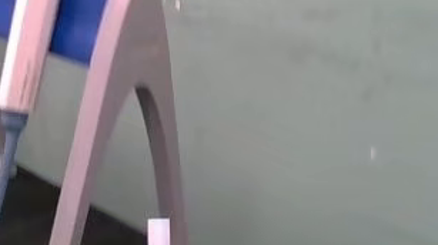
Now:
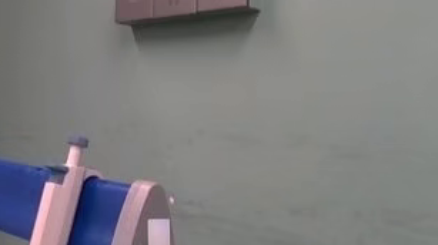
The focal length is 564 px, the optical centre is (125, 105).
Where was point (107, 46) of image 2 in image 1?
out of view
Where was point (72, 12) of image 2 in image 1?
out of view
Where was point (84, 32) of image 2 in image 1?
out of view
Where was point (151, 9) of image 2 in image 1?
out of view
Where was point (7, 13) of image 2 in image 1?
out of view
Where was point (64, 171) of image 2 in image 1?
out of view
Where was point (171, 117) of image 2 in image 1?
out of view
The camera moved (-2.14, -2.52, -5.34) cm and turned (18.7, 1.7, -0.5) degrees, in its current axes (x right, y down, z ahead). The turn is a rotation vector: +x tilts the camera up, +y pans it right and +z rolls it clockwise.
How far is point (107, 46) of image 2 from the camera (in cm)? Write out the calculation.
Same point in image 1: out of view, so can't triangulate
Estimated depth ≈ 101.8 cm
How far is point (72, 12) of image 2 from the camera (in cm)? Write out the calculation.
Same point in image 1: out of view, so can't triangulate
Estimated depth ≈ 109.6 cm
